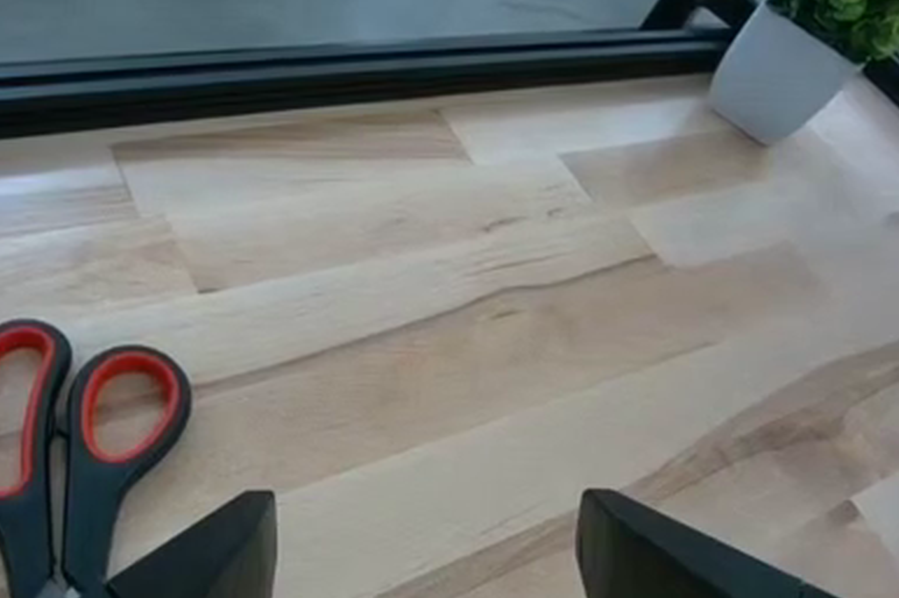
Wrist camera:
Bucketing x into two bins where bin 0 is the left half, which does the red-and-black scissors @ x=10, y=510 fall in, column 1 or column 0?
column 0
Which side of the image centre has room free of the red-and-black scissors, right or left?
right
